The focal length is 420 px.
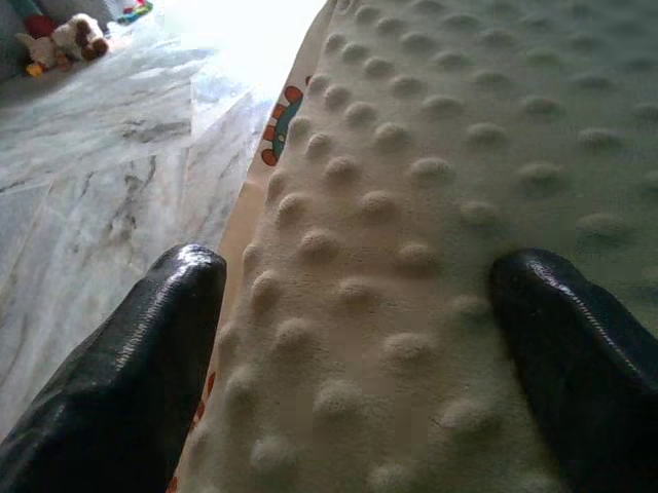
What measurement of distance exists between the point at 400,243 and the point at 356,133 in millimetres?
42

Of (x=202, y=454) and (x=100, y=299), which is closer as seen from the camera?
(x=202, y=454)

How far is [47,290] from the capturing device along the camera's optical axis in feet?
2.424

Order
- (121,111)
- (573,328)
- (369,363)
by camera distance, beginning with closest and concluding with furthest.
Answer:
(573,328) → (369,363) → (121,111)

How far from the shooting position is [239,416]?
92 mm

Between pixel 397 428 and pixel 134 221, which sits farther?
pixel 134 221

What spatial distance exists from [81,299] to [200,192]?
0.282 meters

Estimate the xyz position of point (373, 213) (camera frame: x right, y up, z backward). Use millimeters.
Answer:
(10, 9, -111)

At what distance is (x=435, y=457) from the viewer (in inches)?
3.11

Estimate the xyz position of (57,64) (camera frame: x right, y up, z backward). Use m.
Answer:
(-0.887, 0.586, -1.330)

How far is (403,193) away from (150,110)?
1108mm

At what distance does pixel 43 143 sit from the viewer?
104.8cm

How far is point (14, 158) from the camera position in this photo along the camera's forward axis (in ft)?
3.349

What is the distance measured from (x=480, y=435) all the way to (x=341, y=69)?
123mm

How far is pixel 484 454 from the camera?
0.078m

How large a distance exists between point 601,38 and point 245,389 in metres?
0.146

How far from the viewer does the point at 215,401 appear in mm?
97

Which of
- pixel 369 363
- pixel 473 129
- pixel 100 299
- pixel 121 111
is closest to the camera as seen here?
pixel 369 363

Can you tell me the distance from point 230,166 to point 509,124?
2.594 feet

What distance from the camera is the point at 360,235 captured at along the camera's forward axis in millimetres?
109

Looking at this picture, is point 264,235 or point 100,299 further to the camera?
point 100,299

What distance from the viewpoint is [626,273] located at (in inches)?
3.72

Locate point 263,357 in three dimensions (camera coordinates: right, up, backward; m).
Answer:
(-0.016, -0.026, -0.097)
